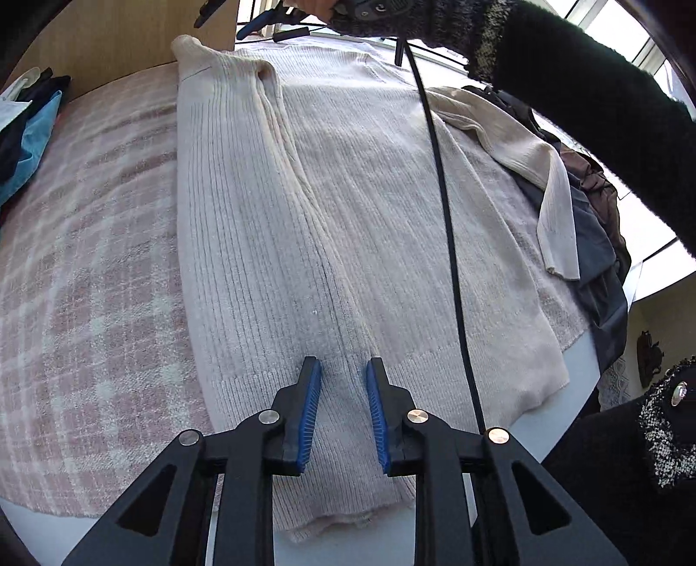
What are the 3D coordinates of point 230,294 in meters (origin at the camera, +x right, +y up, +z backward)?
(-0.054, -0.001, -0.121)

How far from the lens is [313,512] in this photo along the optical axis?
3.78 inches

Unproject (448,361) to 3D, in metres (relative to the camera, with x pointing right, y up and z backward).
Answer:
(0.064, -0.042, -0.151)

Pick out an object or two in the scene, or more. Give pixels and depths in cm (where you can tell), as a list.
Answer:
- cream ribbed sweater (348,209): 17.6 cm
- pink checked blanket (87,261)

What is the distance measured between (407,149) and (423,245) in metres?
0.11

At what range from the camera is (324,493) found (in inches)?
3.97

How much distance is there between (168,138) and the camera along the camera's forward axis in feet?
0.55

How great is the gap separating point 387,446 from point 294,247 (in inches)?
3.88

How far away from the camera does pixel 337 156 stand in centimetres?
19.5

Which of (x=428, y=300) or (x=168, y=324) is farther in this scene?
(x=428, y=300)

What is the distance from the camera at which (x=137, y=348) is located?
107 millimetres

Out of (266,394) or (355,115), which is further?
(355,115)

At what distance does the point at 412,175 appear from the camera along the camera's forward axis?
205 mm

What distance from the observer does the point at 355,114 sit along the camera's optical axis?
226 mm

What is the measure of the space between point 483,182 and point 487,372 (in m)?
0.20

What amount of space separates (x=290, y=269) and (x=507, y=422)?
0.18 metres

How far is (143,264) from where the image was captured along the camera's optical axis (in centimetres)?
12.4

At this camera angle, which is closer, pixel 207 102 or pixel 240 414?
pixel 240 414
